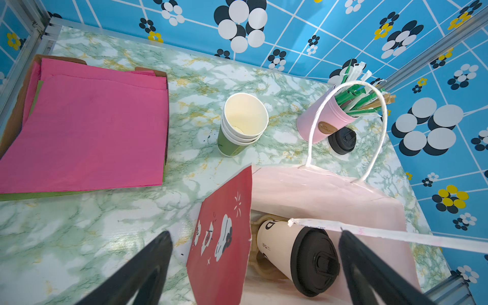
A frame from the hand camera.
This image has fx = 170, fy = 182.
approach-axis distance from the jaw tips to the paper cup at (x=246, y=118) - 28.4 centimeters
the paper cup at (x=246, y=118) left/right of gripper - Left
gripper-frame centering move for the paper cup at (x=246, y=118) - Left 1.1 centimeters, down 3.1 centimeters
